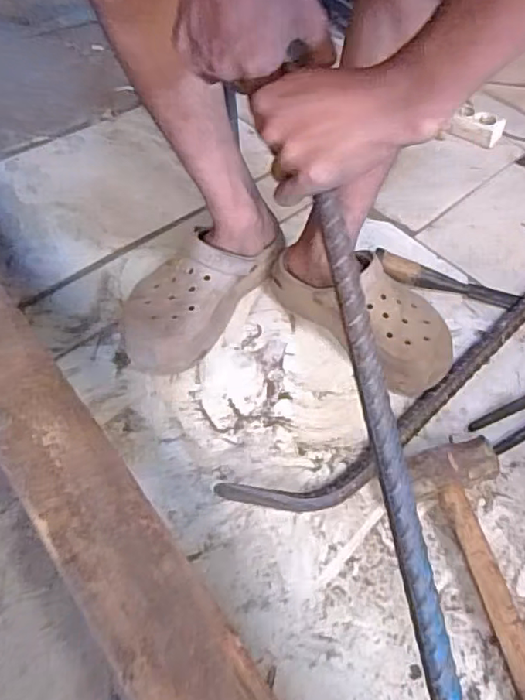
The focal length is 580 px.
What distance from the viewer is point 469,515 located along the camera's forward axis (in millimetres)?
592

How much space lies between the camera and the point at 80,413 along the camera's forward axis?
1.956 ft

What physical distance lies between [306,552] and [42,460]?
27.0cm

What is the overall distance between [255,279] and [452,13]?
52.7 cm

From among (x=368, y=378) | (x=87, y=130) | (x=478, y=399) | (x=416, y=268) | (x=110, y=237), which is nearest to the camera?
(x=368, y=378)

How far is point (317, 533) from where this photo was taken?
636 mm

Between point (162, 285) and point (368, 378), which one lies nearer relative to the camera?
point (368, 378)

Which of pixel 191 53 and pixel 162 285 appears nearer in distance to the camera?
pixel 191 53

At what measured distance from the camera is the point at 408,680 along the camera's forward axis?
557mm

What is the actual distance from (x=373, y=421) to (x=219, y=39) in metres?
0.264

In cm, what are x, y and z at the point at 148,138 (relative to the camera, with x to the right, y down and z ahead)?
(-19.3, -37.6, 102.8)

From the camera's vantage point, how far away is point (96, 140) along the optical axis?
104.6cm

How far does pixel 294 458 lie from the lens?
2.248 ft

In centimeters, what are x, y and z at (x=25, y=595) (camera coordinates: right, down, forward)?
(-21.4, 22.6, 62.4)

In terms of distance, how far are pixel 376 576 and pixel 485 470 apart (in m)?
0.158

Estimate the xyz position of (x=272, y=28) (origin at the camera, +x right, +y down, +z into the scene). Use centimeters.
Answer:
(0.8, -21.3, 36.4)

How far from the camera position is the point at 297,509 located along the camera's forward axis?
64.8cm

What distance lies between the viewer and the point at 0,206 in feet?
3.098

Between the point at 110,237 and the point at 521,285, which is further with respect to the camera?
the point at 110,237

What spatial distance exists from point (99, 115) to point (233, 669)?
95.0 centimetres

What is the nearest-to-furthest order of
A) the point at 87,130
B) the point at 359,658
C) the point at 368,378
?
the point at 368,378 < the point at 359,658 < the point at 87,130

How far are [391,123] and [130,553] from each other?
39.2 cm

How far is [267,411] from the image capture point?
718 mm
